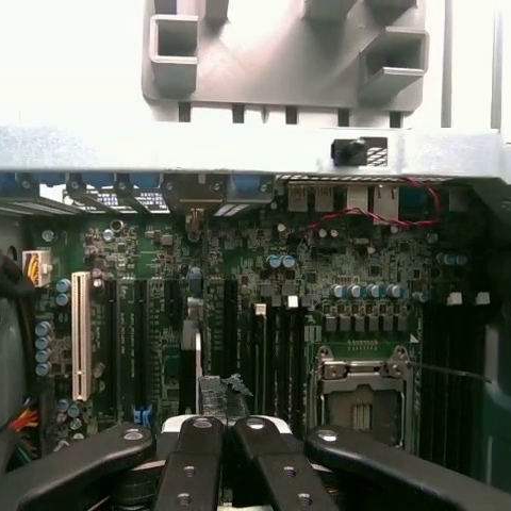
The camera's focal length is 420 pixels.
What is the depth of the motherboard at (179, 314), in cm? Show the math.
Physical size ≈ 27.3 cm
Opposite edges: (37, 313), (422, 316)
Size in pixels = √((422 − 37)² + (316 − 313)²) = 385 px
Depth = focal length × physical size / size in pixels = 420 × 27.3 / 385 = 29.8 cm
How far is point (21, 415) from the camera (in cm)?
25.6
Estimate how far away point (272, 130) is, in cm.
14.1
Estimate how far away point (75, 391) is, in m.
0.28
